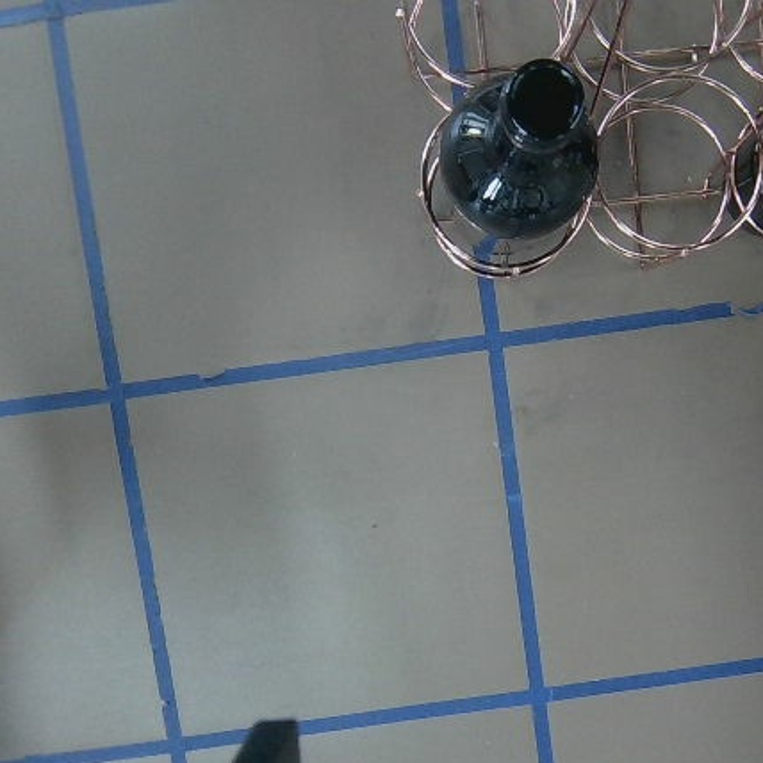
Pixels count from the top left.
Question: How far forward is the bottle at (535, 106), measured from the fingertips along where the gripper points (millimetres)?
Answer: 127 mm

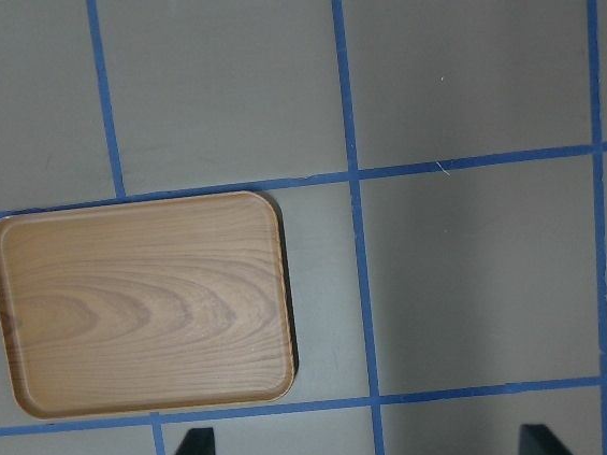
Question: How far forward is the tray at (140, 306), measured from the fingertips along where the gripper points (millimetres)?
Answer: 369 mm

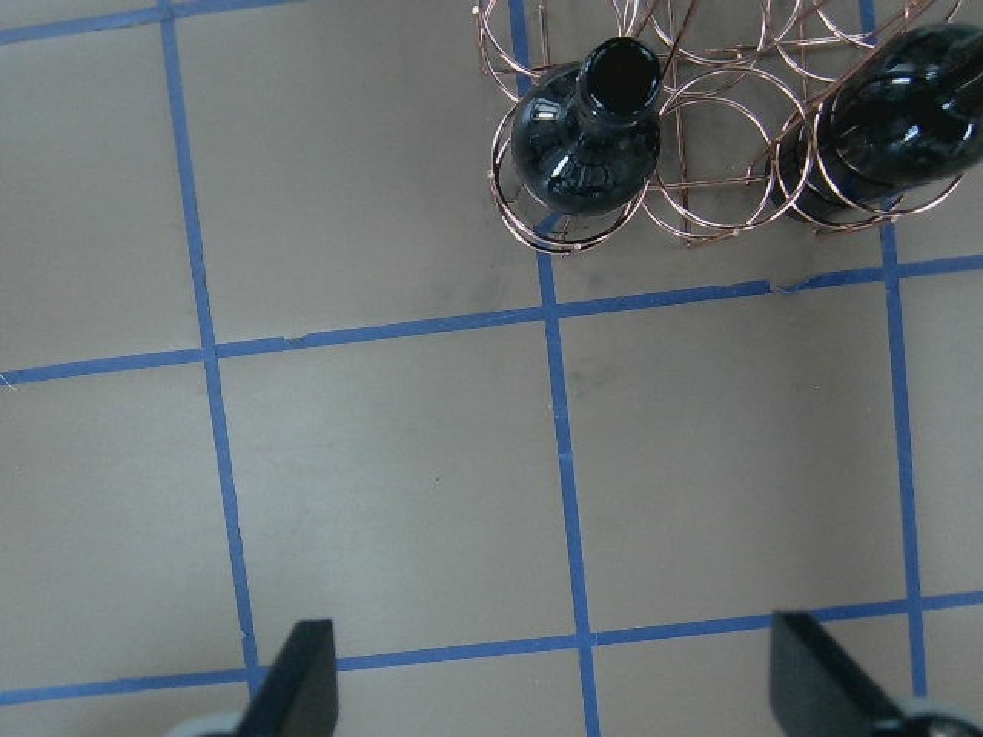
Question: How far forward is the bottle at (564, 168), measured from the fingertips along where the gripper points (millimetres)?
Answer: 174 mm

